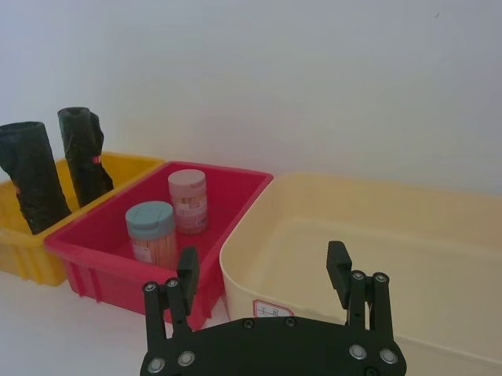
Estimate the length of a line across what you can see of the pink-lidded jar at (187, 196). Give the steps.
True size ≈ 8.8 cm
Opposite edges: (186, 169), (190, 233)
Apparent size = √((190 - 186)² + (233 - 169)²) = 64 px
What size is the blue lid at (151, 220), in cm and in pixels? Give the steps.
True size ≈ 4.7 cm
Opposite edges: (127, 225), (173, 216)
Apparent size = √((173 - 127)² + (225 - 216)²) = 47 px
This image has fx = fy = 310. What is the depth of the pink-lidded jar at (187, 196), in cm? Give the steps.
Depth = focal length × true size / apparent size = 310 × 8.8 / 64 = 42.6 cm
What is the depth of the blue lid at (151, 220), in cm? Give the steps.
Depth = focal length × true size / apparent size = 310 × 4.7 / 47 = 31.0 cm
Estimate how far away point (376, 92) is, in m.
0.416
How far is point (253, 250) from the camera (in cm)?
36.5
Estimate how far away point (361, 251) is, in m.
0.407
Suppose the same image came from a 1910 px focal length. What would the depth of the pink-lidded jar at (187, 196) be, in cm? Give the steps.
Depth = focal length × true size / apparent size = 1910 × 8.8 / 64 = 262.6 cm
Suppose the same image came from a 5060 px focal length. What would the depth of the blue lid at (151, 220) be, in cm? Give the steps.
Depth = focal length × true size / apparent size = 5060 × 4.7 / 47 = 506.0 cm
